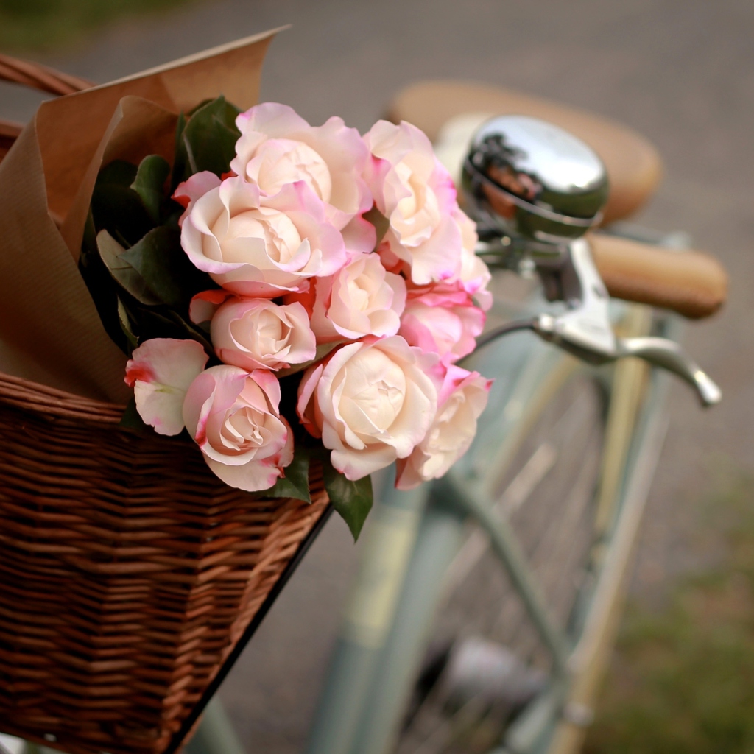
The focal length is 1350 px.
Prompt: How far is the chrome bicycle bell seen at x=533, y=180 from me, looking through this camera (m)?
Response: 0.777 m.

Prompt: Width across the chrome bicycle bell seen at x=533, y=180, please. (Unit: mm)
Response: 84 mm.

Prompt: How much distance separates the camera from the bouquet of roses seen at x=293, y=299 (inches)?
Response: 23.8 in.

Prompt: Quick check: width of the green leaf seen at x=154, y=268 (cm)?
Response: 3.5 cm.

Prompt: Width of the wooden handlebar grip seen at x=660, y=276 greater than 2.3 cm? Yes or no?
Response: Yes.

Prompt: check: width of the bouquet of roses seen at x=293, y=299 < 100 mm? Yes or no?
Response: No.

